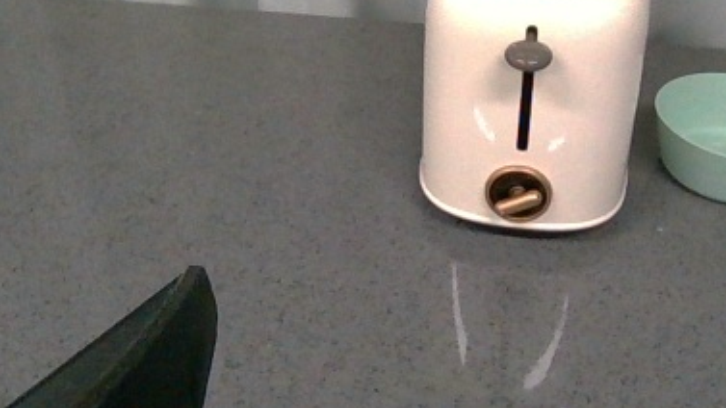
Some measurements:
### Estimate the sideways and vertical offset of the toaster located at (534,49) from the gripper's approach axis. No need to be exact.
Right 4 centimetres, down 9 centimetres.

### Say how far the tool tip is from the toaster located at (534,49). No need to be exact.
About 30 centimetres.

